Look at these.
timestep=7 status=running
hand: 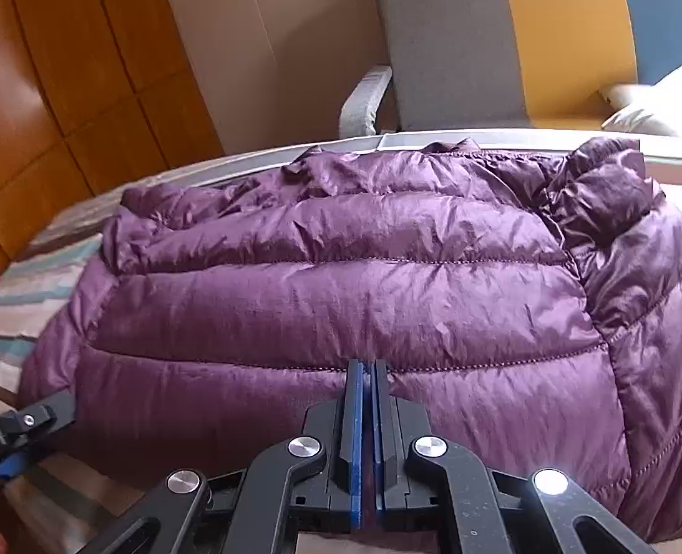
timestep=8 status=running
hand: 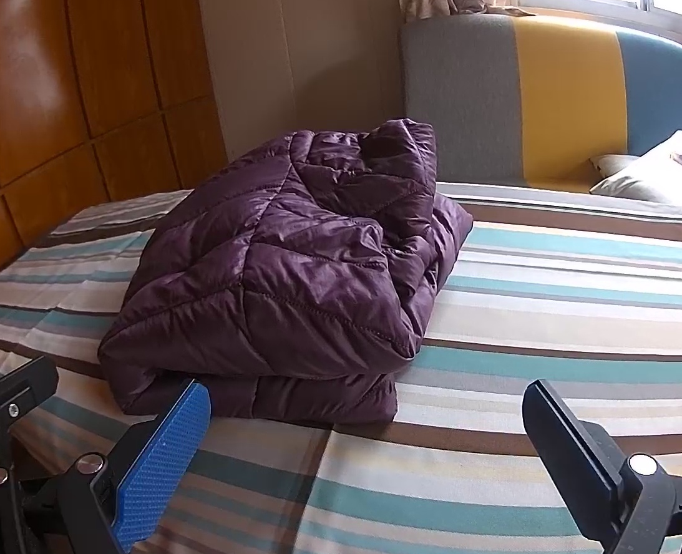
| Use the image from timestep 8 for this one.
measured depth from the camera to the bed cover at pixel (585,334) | 261 mm |
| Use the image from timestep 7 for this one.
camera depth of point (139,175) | 1237 mm |
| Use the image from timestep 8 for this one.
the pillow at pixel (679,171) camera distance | 597 mm |
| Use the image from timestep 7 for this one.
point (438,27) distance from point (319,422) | 1074 mm |
